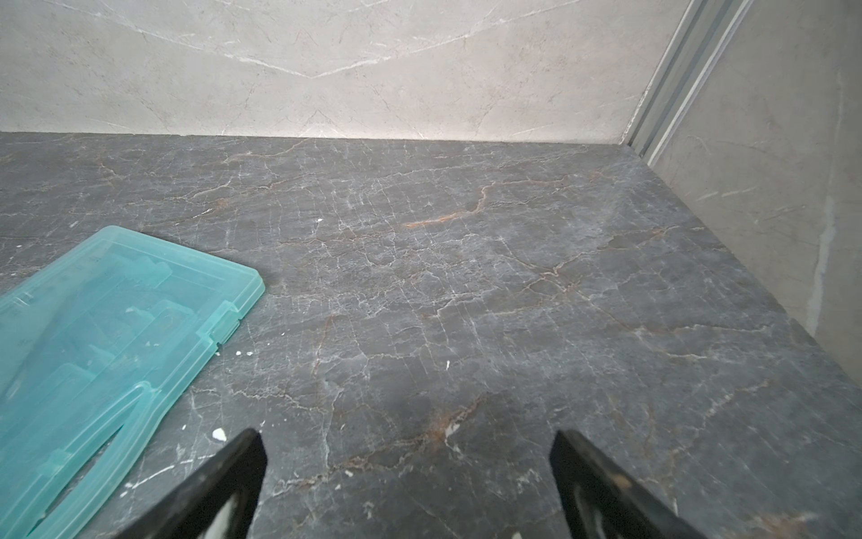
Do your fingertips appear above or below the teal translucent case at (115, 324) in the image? The fingertips appear below the teal translucent case at (115, 324) in the image.
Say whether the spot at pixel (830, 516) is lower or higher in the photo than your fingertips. In the photo, the spot at pixel (830, 516) appears lower than the fingertips.
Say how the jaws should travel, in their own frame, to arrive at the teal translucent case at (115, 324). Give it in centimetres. Go 20.8 centimetres to the left, 3.6 centimetres down and 10.6 centimetres forward.
